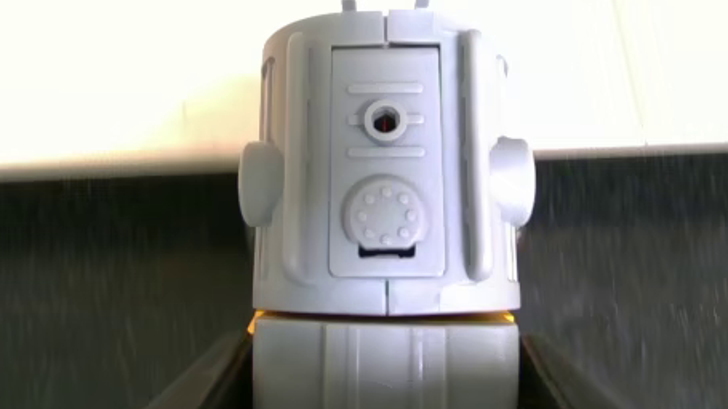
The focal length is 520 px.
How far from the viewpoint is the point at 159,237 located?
10.40 inches

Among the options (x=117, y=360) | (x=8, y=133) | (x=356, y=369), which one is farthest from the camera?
(x=117, y=360)

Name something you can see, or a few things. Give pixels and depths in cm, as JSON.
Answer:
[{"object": "toy", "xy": [383, 192], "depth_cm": 8.0}]

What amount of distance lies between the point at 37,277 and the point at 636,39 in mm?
291

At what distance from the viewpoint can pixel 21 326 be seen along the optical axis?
0.809 ft

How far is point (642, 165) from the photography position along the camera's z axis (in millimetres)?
293

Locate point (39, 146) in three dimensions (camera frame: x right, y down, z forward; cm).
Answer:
(-11.1, -2.0, 17.4)

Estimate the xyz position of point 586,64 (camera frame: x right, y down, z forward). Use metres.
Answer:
(0.084, -0.053, 0.197)

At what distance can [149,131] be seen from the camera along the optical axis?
17.8cm

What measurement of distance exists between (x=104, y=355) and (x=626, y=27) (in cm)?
26.9

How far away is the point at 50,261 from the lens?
257mm

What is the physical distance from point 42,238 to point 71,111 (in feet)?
0.38

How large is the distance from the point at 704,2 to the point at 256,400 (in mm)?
229

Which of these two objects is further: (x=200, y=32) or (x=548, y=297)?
(x=548, y=297)

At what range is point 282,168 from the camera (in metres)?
0.09

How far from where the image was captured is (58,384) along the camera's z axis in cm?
24.0

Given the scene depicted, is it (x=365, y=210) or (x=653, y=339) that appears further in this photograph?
(x=653, y=339)

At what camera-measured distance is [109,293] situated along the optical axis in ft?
0.83
